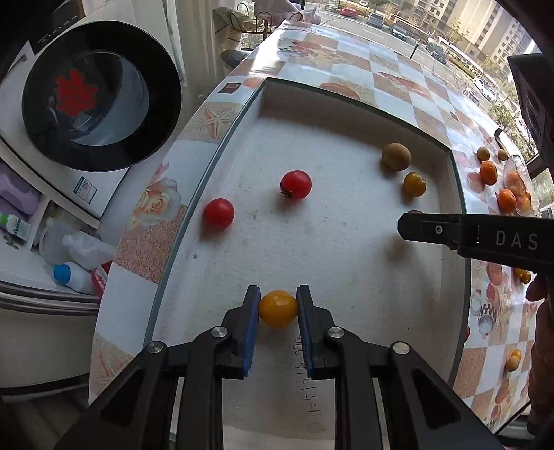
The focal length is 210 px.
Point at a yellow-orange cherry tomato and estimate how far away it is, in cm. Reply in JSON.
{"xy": [278, 308], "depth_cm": 11.0}
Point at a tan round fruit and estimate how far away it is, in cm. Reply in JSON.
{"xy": [396, 156], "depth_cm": 16.1}
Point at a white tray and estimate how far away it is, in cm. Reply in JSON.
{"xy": [346, 263], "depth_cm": 14.5}
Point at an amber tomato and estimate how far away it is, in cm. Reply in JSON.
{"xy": [414, 184], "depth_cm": 15.6}
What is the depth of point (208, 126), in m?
0.181
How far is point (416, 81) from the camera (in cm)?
27.0
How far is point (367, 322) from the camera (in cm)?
13.3
